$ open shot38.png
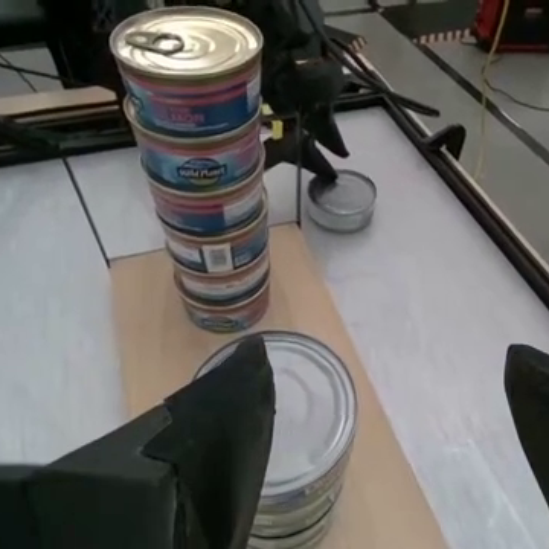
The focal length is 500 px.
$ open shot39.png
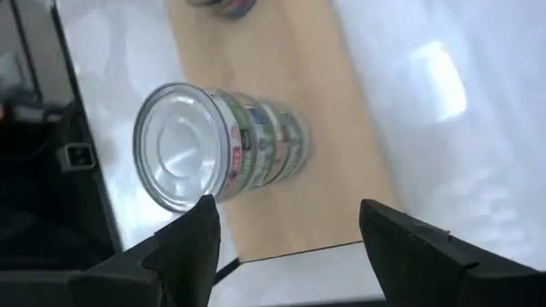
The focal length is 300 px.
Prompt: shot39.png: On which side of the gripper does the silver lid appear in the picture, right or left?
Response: Left

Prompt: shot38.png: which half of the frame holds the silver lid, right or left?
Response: Left

